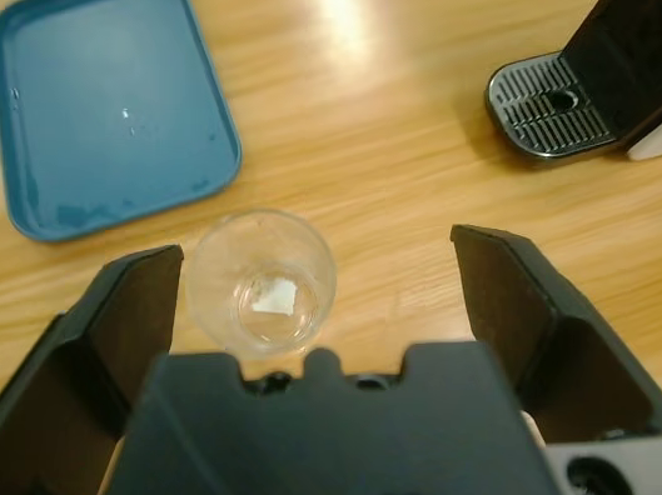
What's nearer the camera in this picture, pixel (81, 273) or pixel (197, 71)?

I'd say pixel (81, 273).

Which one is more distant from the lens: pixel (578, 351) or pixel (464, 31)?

Pixel (464, 31) is further.

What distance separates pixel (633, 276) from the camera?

Its depth is about 0.271 metres.

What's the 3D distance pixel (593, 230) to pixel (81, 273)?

Estimated: 0.369 metres.

